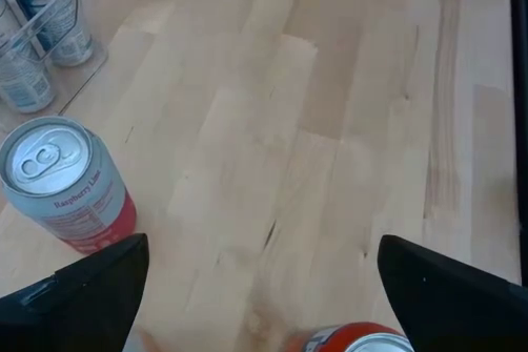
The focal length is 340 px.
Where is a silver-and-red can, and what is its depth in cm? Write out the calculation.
Pixel: (65, 189)
Endpoints: (18, 208), (113, 161)
Apparent size = sqrt((113 - 18)**2 + (208 - 161)**2) = 106 px
Physical size ~ 6.2 cm
Distance from the camera = focal length * physical size / apparent size = 340 * 6.2 / 106 = 19.9 cm
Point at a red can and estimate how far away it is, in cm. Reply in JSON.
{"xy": [352, 350], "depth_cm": 16.7}
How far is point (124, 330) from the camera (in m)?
0.09
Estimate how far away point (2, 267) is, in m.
0.29
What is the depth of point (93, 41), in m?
0.38
